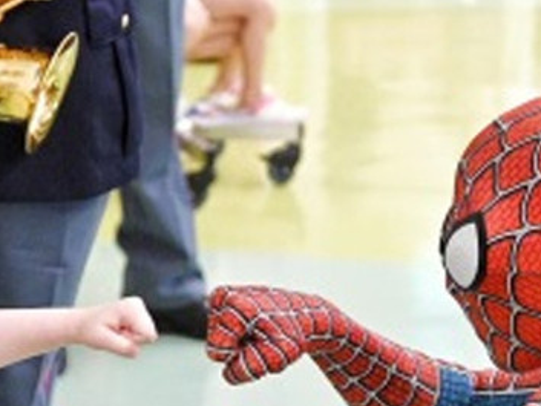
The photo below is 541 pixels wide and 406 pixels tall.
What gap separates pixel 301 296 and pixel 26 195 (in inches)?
35.8

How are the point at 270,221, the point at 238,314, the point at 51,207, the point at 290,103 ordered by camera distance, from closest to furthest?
the point at 238,314 → the point at 51,207 → the point at 270,221 → the point at 290,103

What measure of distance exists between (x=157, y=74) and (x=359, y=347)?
2.24 meters

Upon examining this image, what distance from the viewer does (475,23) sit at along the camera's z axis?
7.52m

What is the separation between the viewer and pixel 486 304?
6.88 ft

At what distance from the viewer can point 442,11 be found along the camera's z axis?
771 cm

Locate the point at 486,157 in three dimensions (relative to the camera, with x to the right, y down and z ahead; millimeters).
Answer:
(202, -43, 2097)

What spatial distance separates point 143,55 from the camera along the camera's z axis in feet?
14.6

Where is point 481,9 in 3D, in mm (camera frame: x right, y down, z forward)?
(726, -663, 7715)

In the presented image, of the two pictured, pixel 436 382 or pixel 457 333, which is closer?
pixel 436 382

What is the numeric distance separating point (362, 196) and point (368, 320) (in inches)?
36.8

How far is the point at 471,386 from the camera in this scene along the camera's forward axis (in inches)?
92.8

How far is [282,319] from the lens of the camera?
222 cm

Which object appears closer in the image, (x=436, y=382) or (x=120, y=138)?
(x=436, y=382)

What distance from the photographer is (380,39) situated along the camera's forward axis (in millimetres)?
7331

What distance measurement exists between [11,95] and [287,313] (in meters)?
0.91

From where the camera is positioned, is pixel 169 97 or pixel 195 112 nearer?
pixel 169 97

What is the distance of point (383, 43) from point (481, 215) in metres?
5.24

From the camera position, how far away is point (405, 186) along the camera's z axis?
5.84 meters

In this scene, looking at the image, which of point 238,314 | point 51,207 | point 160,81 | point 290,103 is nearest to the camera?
point 238,314

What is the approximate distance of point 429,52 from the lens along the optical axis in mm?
7161

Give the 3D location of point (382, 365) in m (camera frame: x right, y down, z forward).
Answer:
(0.12, 0.17, 2.32)

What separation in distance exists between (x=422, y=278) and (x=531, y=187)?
10.1 feet
